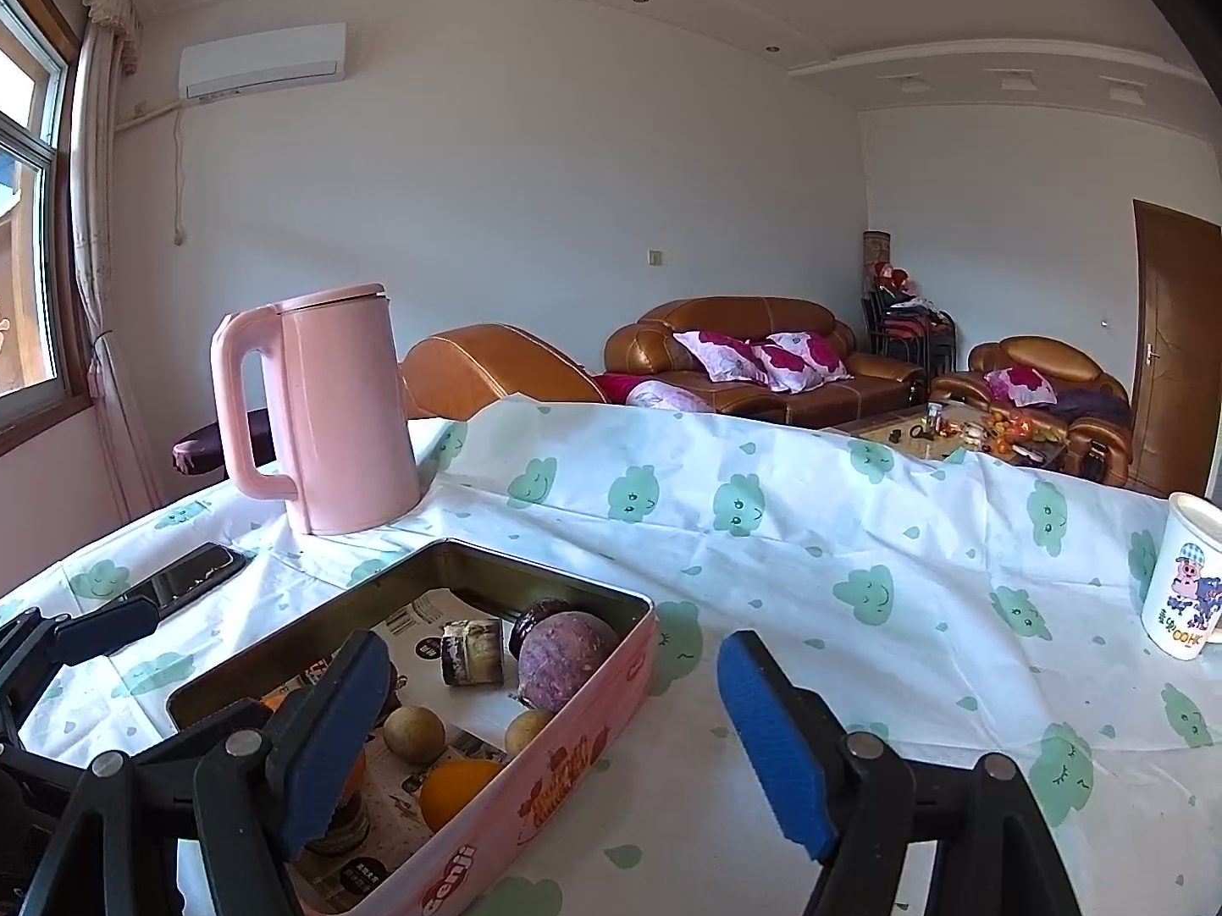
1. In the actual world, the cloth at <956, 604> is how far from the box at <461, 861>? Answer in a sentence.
As the crow flies, the cloth at <956, 604> to the box at <461, 861> is 31.3 cm.
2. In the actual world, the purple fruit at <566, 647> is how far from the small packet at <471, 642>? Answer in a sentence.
As the crow flies, the purple fruit at <566, 647> to the small packet at <471, 642> is 5.6 cm.
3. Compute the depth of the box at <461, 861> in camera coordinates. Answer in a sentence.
The estimated depth of the box at <461, 861> from the camera is 13.6 cm.
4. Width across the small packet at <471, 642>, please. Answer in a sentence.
The width across the small packet at <471, 642> works out to 3.0 cm.
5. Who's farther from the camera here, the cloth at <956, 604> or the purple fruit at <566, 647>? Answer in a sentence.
Comparing the cloth at <956, 604> with the purple fruit at <566, 647>, the object at greater depth is the cloth.
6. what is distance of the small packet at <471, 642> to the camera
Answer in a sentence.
The small packet at <471, 642> lies at roughly 24.4 cm from the camera.
